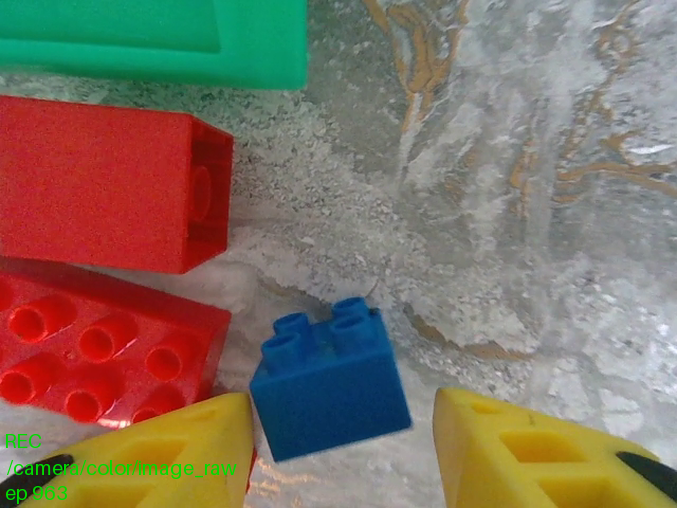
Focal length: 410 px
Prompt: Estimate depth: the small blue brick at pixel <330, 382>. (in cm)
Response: 8.6 cm

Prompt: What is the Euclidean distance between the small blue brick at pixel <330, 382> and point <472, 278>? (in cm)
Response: 5.2 cm

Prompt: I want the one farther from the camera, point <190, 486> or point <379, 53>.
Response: Point <379, 53>

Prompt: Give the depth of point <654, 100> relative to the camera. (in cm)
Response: 10.7 cm

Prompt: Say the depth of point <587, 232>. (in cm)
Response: 11.3 cm

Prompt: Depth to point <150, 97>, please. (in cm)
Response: 10.8 cm

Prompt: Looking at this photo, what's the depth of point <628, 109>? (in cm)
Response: 10.8 cm

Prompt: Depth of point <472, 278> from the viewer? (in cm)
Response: 11.5 cm

